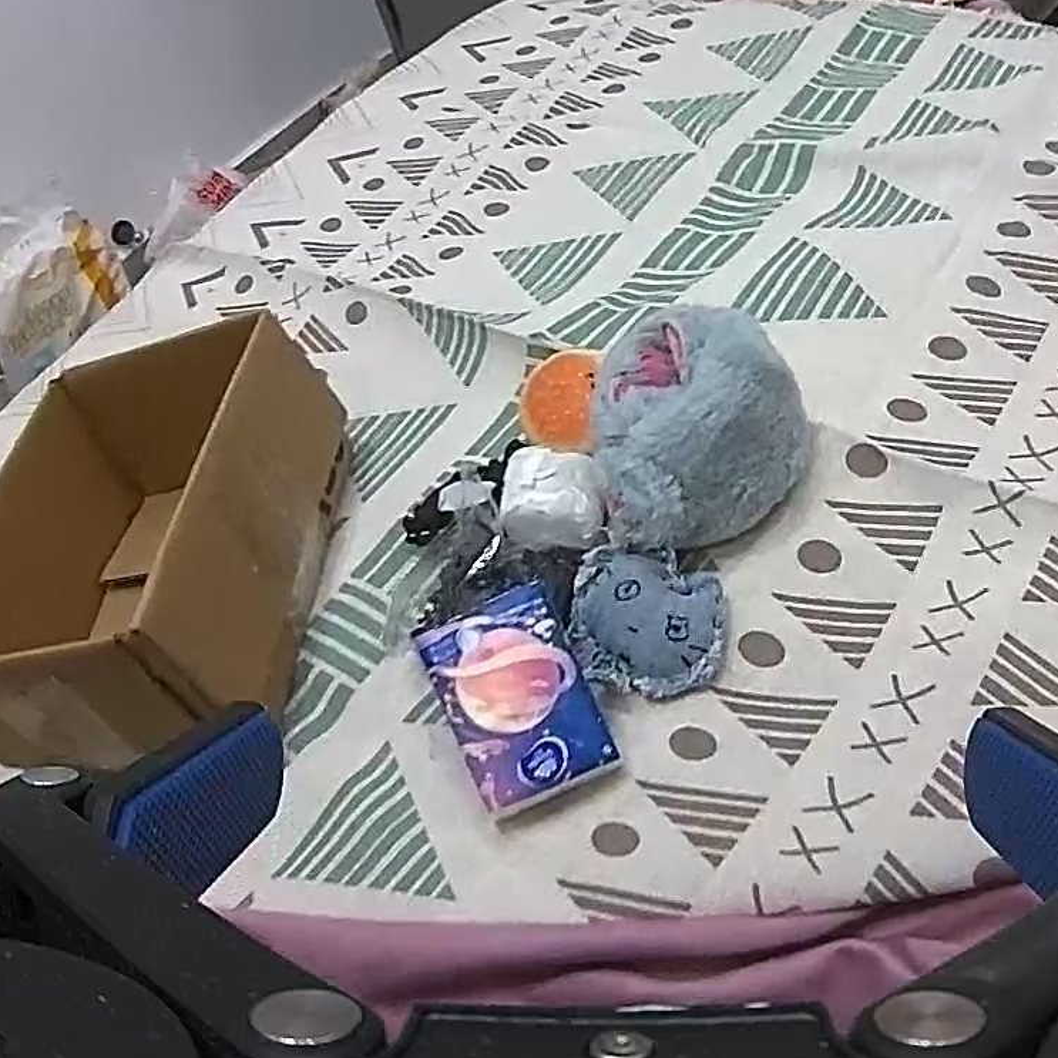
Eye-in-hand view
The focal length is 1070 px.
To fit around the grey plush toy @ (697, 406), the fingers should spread 8.2 cm.
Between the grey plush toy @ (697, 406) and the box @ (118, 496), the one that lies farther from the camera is the box.
